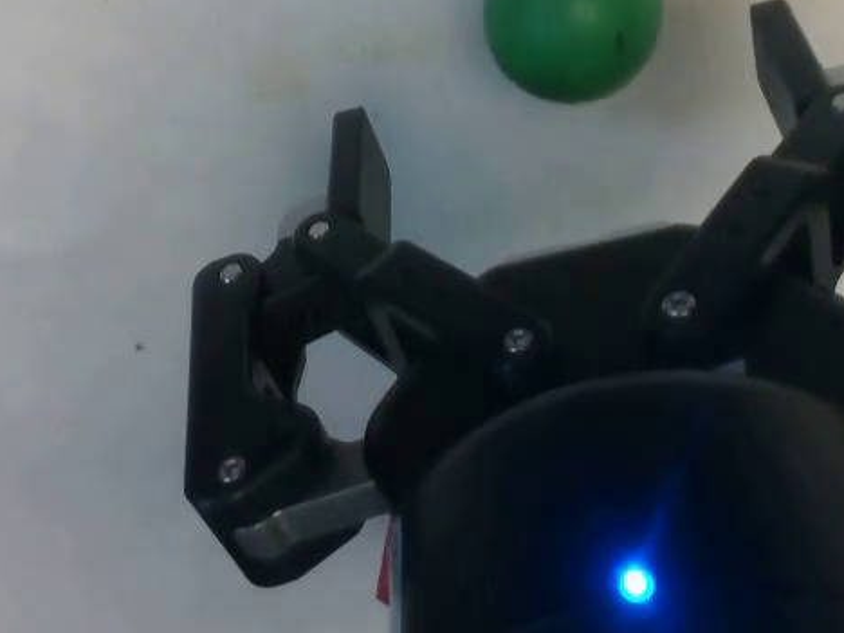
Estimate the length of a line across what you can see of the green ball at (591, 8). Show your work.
Actual size ≈ 4.1 cm
Edge pixels: (484, 8), (662, 8)
Size in pixels = 662 - 484 = 178 px
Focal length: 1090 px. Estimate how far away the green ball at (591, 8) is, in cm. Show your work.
Depth = focal length × actual size / size in pixels = 1090 × 4.1 / 178 = 25.1 cm
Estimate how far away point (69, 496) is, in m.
0.422
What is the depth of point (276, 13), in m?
0.298
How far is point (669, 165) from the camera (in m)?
0.311
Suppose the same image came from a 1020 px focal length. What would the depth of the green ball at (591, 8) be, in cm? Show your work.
Depth = focal length × actual size / size in pixels = 1020 × 4.1 / 178 = 23.5 cm
